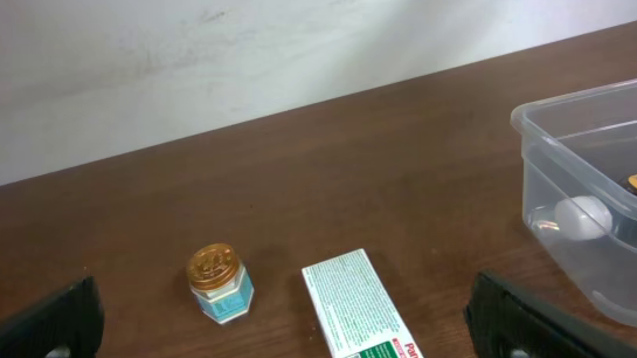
### From the viewpoint of someone looking out from the camera, is the container at (589, 130) on their right or left?
right

### Placing a thin print of this photo face down on a lightbox and looking down through the paper, which side would the small gold-lidded jar at (215, 270) appear on: right or left?
right

### Which thirds line would the container at (589, 130) have to cross the centre of the frame to reach: right or left?
left

